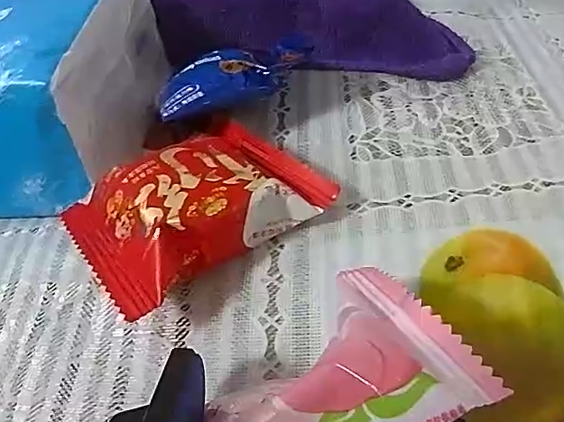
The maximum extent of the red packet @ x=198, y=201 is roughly 0.07 m.
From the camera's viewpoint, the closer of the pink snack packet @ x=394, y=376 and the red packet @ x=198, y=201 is the pink snack packet.
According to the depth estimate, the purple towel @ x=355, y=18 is 0.21 m from the camera.
